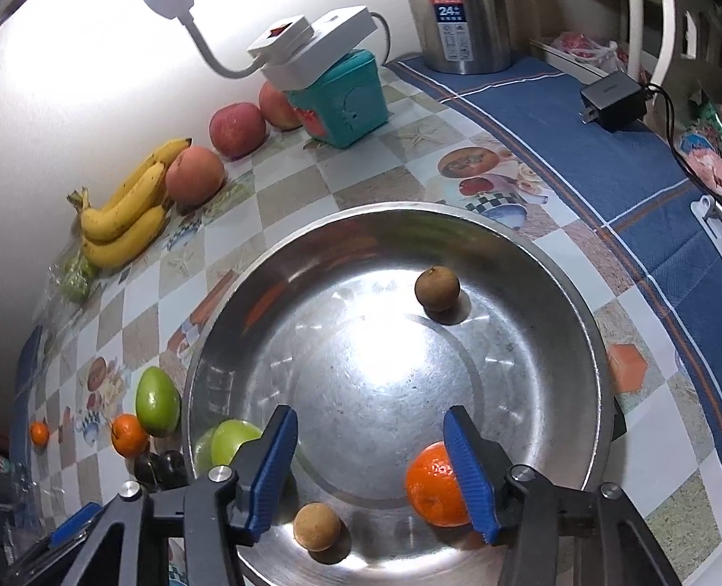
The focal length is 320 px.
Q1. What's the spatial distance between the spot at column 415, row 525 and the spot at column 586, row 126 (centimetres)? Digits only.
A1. 36.8

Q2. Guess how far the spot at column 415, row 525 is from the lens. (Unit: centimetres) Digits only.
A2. 12.9

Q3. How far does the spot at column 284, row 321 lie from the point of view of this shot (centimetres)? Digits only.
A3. 21.2

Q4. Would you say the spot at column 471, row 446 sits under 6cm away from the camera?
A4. no

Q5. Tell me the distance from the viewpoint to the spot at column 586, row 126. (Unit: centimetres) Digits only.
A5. 23.1

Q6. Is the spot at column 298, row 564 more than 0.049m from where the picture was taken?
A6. yes

